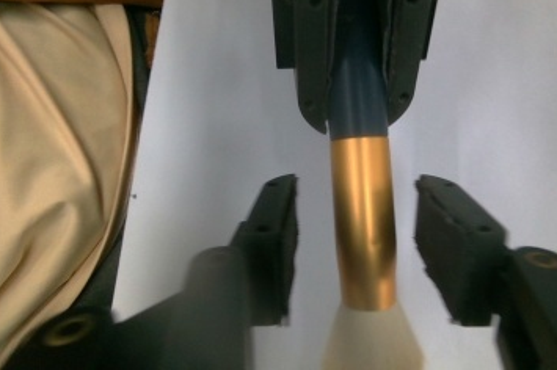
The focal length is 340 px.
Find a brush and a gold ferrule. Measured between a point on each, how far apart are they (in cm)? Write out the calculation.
Brush: pixel (367, 286), depth ~ 8.7 cm
Gold ferrule: pixel (361, 154), depth ~ 8.3 cm
Offset across the image ~ 3.3 cm
Depth offset = 8.7 - 8.3 = 0.4 cm
Straight-line distance = sqrt(offset across the image**2 + depth offset**2) = sqrt(3.3**2 + 0.4**2) = 3.3 cm
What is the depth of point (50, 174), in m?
0.22
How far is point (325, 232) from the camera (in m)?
0.16
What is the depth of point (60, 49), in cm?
24.3
